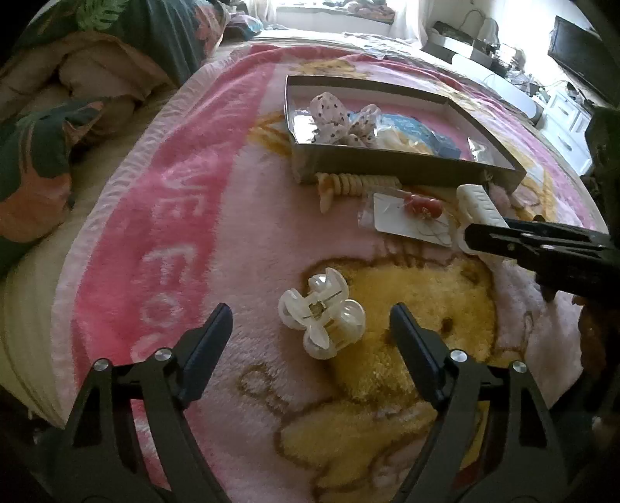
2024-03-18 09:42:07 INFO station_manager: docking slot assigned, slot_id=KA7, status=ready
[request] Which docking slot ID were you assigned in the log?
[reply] KA7
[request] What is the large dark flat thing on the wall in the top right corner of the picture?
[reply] It looks like a flat screen, such as a TV or monitor.
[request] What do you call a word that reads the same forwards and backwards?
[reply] A palindrome
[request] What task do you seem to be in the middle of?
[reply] Tidying hair accessories into a box
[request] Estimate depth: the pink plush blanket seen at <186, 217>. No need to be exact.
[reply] 17 centimeters
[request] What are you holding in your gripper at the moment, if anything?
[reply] Nothing; the jaws are open
